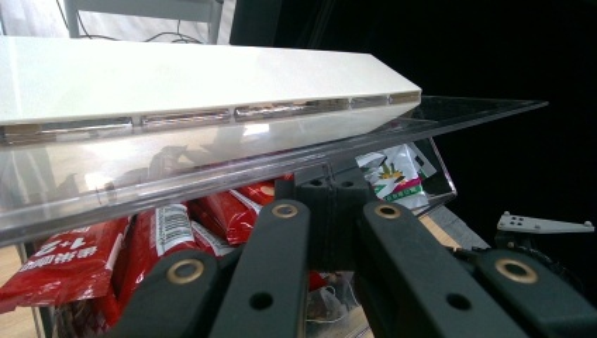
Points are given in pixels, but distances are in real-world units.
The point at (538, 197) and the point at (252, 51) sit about 123 centimetres from each other.
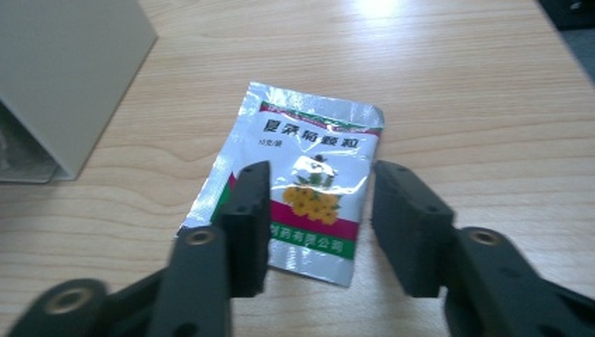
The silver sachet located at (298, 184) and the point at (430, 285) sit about 6 centimetres from each other.
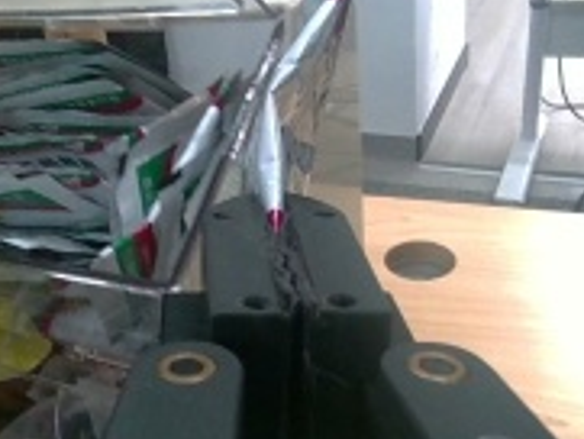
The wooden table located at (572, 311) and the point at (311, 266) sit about 41 centimetres from each other.
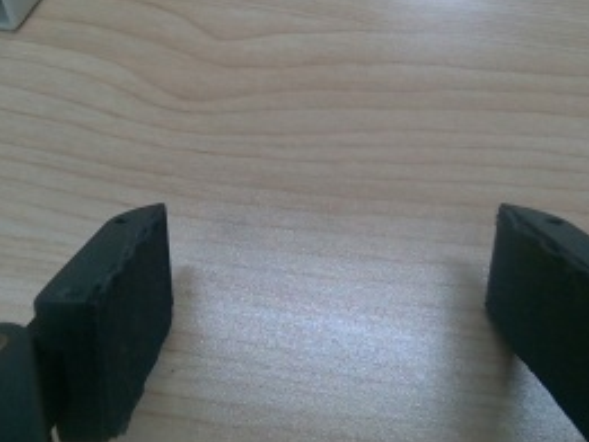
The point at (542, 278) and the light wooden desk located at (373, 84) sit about 8 centimetres from each other.
